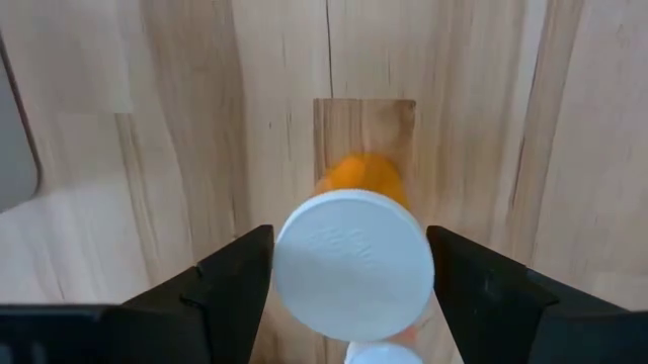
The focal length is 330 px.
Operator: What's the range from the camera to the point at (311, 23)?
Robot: 13.5 cm.
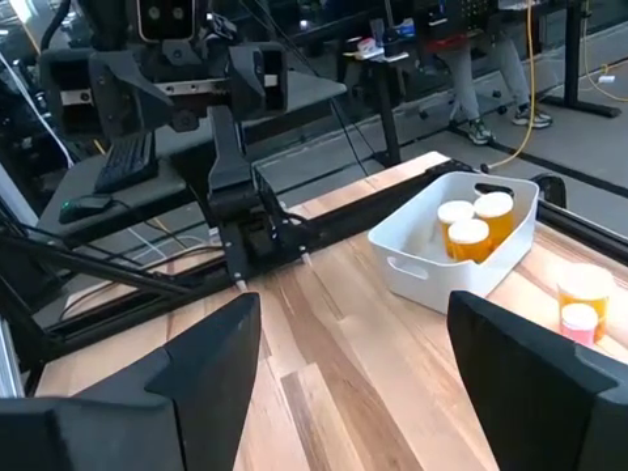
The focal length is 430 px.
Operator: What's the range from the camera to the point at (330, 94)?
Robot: 98.5 cm.
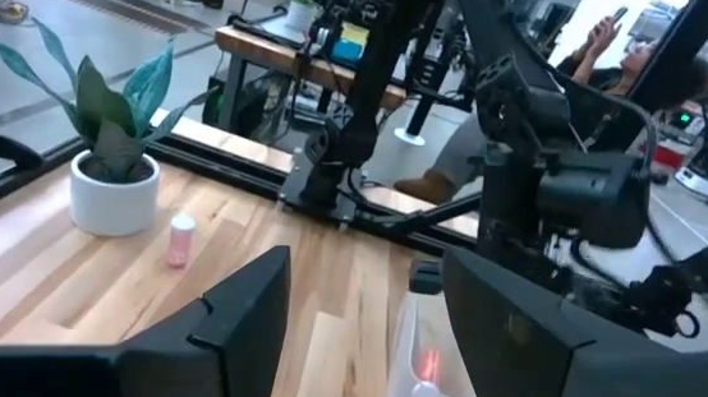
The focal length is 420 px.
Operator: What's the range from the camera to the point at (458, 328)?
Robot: 9.7 cm.
